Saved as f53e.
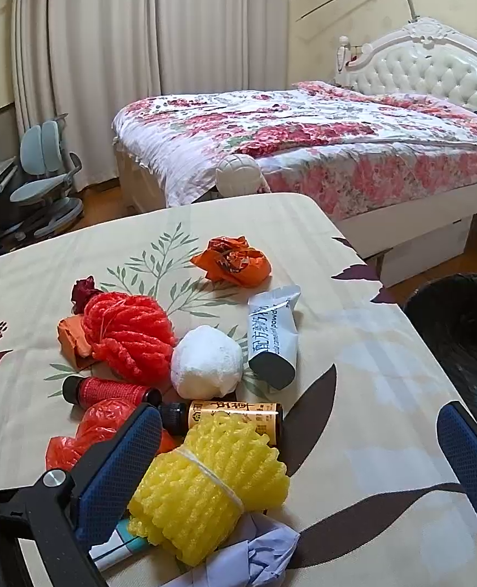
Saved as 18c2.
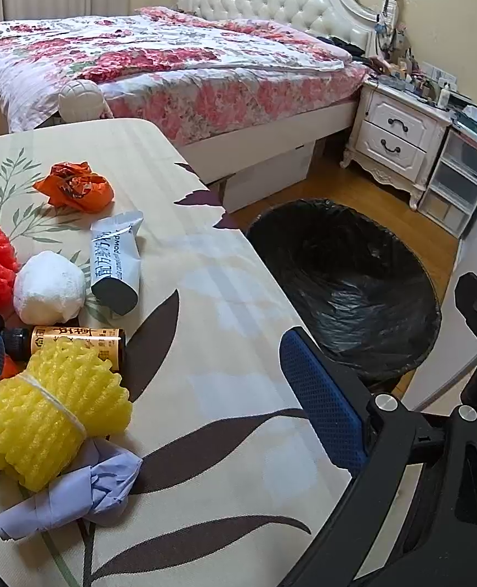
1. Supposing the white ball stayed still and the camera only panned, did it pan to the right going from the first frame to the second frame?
yes
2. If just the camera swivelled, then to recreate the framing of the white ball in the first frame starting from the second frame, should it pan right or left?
left
